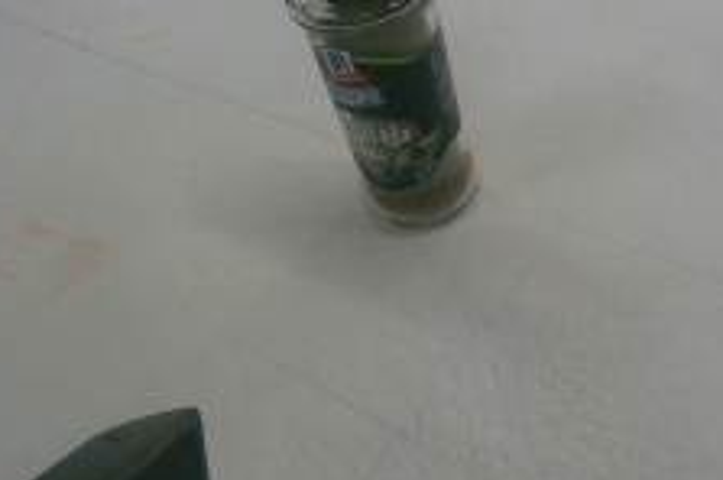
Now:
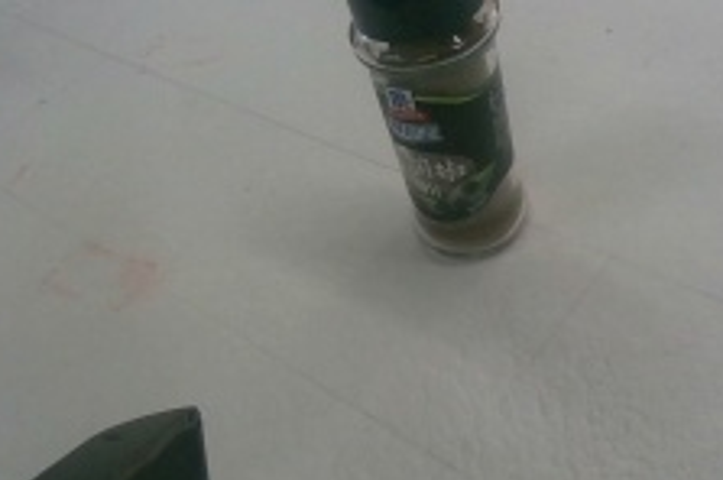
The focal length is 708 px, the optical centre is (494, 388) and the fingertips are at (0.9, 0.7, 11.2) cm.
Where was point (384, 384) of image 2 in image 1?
[334, 356]
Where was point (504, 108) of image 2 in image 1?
[447, 71]
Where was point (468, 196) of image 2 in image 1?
[415, 162]
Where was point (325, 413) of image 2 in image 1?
[276, 387]
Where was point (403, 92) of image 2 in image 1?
[341, 53]
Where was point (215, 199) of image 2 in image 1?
[160, 176]
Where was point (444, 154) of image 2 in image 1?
[387, 118]
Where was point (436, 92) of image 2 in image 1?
[375, 53]
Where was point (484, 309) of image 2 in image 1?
[435, 278]
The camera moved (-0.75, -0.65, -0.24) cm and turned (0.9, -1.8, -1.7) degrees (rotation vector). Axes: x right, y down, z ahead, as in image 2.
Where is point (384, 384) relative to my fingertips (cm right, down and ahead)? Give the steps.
Match in image 1: (334, 356)
Lens distortion: small
With the camera's turn undone = (334, 356) rotated by (-0.9, 1.8, 1.7) degrees = (358, 363)
Disparity in x = 358 − 384 = -26 px
Pixels from centre = 358 − 494 = -136 px
Depth = (focal length × move right − pixels from centre × move ahead) ÷ disparity = (708 × (-0.75) − (-136) × (-0.24)) ÷ (-26) = (-531 − 32.64) ÷ (-26) = -563.64 ÷ (-26) = 21.7 cm
Right of the camera = (x − centre x) × depth ÷ focal length = (384 − 494) × 21.7 ÷ 708 = -3.4 cm
Down from the camera = (y − centre y) × depth ÷ focal length = (384 − 388) × 21.7 ÷ 708 = -0.1 cm
From the fingertips = (right, down, depth) − fingertips = (-3.4, -0.1, 21.7) − (0.9, 0.7, 11.2) = (-4.3, -0.8, 10.5) cm
Between the fingers? no
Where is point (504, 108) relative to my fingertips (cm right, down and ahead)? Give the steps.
Match in image 1: (447, 71)
Lens distortion: small
With the camera's turn undone = (447, 71) rotated by (-0.9, 1.8, 1.7) degrees = (479, 84)
Disparity in x = 479 − 504 = -25 px
Pixels from centre = 479 − 494 = -15 px
Depth = (focal length × move right − pixels from centre × move ahead) ÷ disparity = (708 × (-0.75) − (-15) × (-0.24)) ÷ (-25) = (-531 − 3.6) ÷ (-25) = -534.6 ÷ (-25) = 21.4 cm
Right of the camera = (x − centre x) × depth ÷ focal length = (504 − 494) × 21.4 ÷ 708 = 0.3 cm
Down from the camera = (y − centre y) × depth ÷ focal length = (108 − 388) × 21.4 ÷ 708 = -8.5 cm
From the fingertips = (right, down, depth) − fingertips = (0.3, -8.5, 21.4) − (0.9, 0.7, 11.2) = (-0.6, -9.2, 10.2) cm
Between the fingers? no
